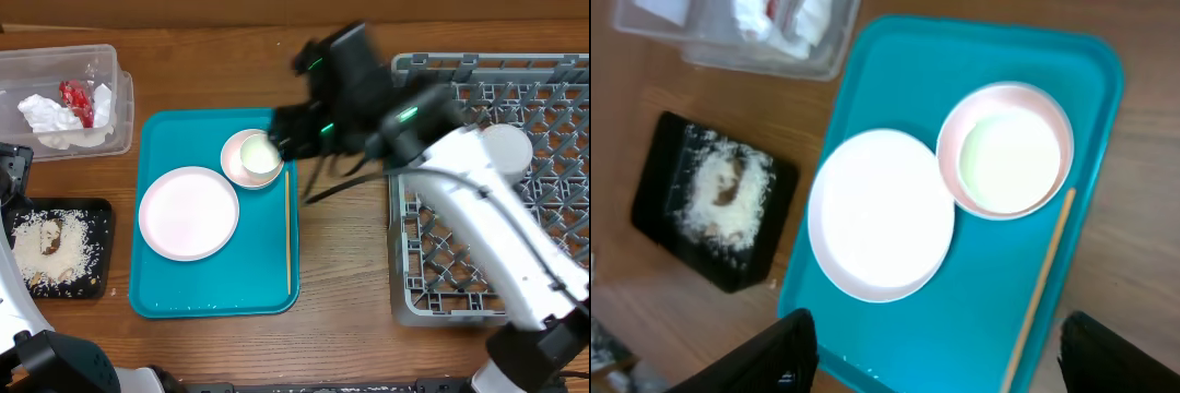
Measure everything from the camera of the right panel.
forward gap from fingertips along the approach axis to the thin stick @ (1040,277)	8.1 in.
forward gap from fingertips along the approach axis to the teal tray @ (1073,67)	11.5 in.
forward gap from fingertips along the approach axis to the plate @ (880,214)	11.6 in.
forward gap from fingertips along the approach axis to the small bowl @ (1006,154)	10.5 in.
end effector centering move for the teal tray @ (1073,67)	5.1 in to the right / 1.7 in up.
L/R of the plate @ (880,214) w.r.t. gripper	Left.
